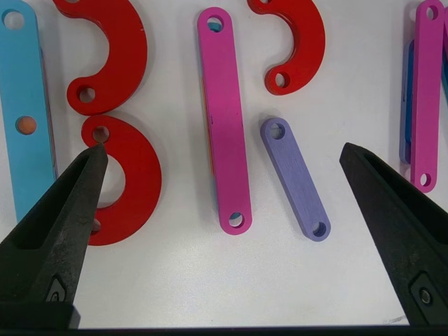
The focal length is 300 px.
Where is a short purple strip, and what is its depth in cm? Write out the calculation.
Location: (294, 177)
Opposite edges: (269, 118), (321, 241)
Span in pixels = sqrt((321 - 269)**2 + (241 - 118)**2) = 134 px
True span ~ 8.8 cm
Depth = focal length * true span / span in pixels = 300 * 8.8 / 134 = 19.7 cm
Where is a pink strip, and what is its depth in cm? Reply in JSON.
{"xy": [225, 116], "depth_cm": 17.7}
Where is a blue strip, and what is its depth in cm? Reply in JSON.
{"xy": [21, 116], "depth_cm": 14.9}
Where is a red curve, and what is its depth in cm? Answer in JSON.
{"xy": [304, 42], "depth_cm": 18.6}
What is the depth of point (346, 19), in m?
0.200
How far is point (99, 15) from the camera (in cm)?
15.7
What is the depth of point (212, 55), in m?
0.173
